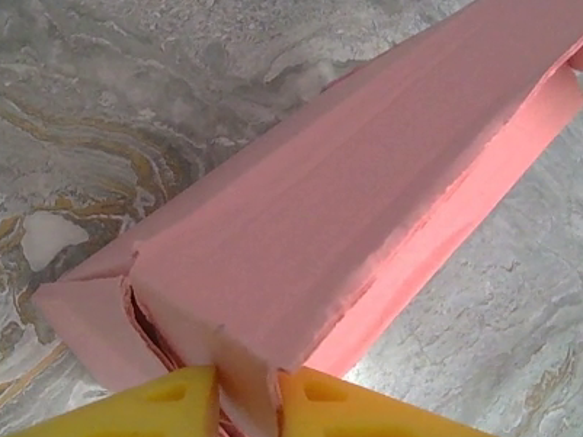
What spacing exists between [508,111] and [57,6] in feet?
0.515

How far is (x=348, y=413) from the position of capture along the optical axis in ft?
0.245

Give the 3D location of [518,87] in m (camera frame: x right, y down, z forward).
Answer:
(0.046, -0.027, 0.120)

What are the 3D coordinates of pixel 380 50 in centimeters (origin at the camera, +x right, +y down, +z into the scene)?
(4.3, -8.2, 27.9)

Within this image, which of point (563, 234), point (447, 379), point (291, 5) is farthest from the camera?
point (563, 234)

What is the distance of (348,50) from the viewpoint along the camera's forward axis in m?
0.267

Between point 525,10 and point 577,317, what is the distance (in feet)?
0.813

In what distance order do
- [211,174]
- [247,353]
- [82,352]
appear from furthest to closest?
[211,174]
[82,352]
[247,353]

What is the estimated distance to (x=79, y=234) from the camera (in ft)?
0.625

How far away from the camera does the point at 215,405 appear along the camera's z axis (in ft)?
0.263

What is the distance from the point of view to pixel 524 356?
0.316m

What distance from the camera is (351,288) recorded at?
88mm

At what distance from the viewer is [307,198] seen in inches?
4.34

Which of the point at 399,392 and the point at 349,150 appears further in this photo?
the point at 399,392

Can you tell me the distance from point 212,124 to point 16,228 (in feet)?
0.276

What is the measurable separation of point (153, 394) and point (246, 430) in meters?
0.024

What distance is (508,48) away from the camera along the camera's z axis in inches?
5.34

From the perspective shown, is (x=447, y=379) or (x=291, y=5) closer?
(x=291, y=5)

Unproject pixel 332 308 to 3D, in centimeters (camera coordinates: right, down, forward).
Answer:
(0.6, 1.3, 8.6)

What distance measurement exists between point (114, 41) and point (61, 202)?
0.063m

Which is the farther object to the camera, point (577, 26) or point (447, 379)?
point (447, 379)

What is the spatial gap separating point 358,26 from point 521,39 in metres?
0.145

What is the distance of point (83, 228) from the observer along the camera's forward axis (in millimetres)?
192
